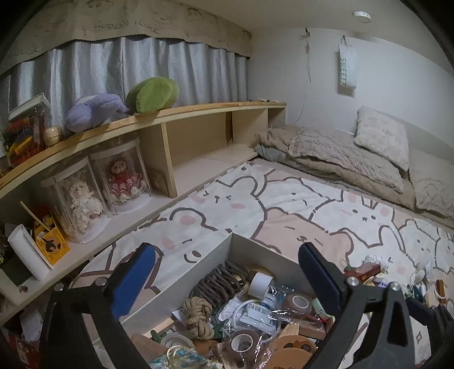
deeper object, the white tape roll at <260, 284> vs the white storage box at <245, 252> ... the white storage box
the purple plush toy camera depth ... 241 mm
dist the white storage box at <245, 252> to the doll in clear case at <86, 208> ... 445 mm
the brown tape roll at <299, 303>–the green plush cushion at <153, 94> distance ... 529 mm
